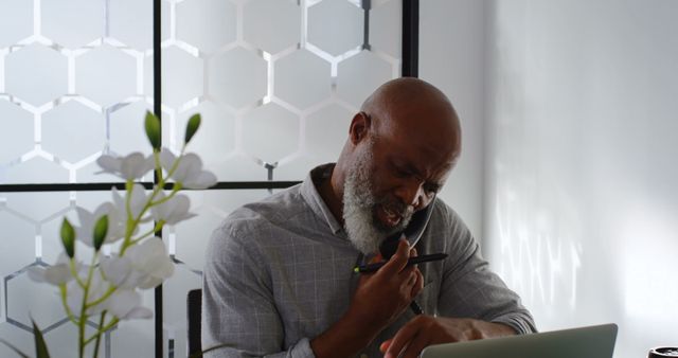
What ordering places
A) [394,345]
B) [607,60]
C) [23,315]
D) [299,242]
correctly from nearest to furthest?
[394,345] → [299,242] → [607,60] → [23,315]

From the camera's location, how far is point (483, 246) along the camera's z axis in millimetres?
2992

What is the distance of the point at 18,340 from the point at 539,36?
1872 millimetres

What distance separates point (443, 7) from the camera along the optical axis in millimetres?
2930

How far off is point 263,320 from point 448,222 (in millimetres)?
514

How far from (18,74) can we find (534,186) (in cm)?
162

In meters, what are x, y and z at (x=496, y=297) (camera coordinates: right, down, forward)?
(0.34, 0.26, 1.77)

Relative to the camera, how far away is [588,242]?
2.23 meters

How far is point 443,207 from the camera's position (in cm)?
188

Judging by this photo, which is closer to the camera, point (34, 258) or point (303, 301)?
point (303, 301)

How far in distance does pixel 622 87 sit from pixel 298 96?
1.15 metres

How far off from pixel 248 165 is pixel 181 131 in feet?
0.84

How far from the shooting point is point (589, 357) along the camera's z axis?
118 cm

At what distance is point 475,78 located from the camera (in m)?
2.97

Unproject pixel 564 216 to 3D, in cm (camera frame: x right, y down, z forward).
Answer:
(65, 11, 236)

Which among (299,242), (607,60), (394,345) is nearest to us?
(394,345)

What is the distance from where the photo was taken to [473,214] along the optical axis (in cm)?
300

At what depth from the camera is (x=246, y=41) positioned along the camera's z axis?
2748 millimetres

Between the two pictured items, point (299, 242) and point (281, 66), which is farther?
point (281, 66)

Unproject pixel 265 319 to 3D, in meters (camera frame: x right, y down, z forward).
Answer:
(-0.14, 0.27, 1.58)

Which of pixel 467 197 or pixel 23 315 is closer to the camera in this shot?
pixel 23 315

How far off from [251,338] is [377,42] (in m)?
1.63

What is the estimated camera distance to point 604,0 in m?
2.16
